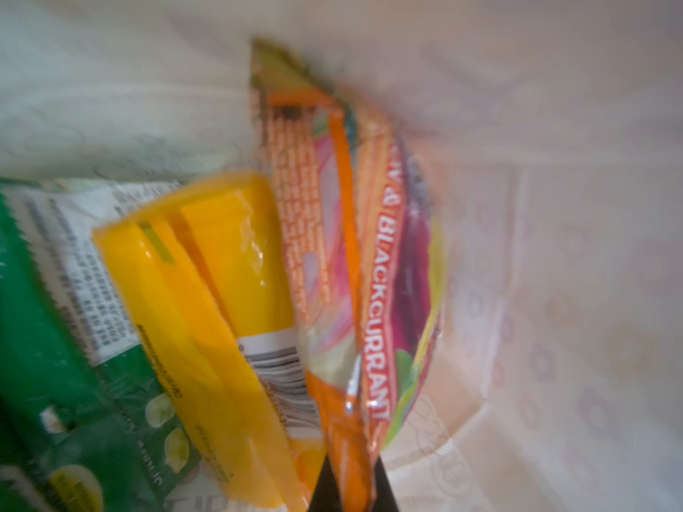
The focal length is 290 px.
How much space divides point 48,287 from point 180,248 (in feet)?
0.138

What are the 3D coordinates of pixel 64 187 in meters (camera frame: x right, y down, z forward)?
(-0.086, -0.020, 0.092)

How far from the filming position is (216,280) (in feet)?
0.297

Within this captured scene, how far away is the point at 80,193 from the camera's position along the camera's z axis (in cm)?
9.4

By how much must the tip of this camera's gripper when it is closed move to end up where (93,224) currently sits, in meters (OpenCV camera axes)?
(-0.082, -0.065, 0.005)

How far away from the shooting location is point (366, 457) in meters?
0.069

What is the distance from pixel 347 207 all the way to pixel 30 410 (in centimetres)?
11.4

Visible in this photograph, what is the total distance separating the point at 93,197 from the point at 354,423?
0.345 feet

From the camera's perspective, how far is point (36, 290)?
0.085 meters

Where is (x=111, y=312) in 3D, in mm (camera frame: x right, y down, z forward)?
(-80, 18, 100)

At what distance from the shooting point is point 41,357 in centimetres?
8.7

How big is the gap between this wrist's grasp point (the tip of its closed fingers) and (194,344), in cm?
5.8

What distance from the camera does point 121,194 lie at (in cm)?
10.1

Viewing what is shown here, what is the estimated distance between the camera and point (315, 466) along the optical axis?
0.110 metres

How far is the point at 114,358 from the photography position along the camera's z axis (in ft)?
0.333

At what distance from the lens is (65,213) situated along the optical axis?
0.300 ft

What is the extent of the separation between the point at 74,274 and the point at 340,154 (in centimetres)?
9.3

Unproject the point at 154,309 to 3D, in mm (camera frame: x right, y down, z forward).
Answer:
(-59, 16, 92)

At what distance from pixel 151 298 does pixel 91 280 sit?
0.024m

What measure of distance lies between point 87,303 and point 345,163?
0.096m
